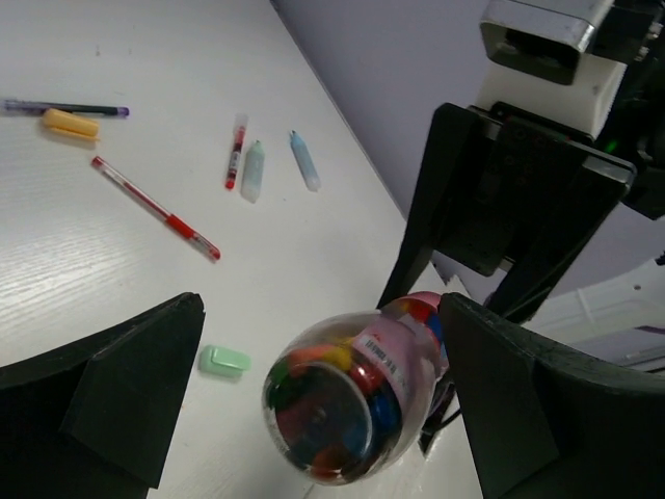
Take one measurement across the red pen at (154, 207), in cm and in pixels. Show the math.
True size ~ 14.9 cm
Edge pixels: (93, 159), (220, 258)
Size in pixels = sqrt((220 - 93)**2 + (258 - 159)**2) = 161 px
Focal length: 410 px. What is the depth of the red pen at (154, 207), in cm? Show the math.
Depth = focal length * true size / size in pixels = 410 * 14.9 / 161 = 37.9 cm
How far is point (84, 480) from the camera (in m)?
0.08
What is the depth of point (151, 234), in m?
0.39
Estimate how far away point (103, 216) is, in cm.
36.0
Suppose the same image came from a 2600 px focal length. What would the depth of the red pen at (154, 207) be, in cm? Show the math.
Depth = focal length * true size / size in pixels = 2600 * 14.9 / 161 = 240.6 cm
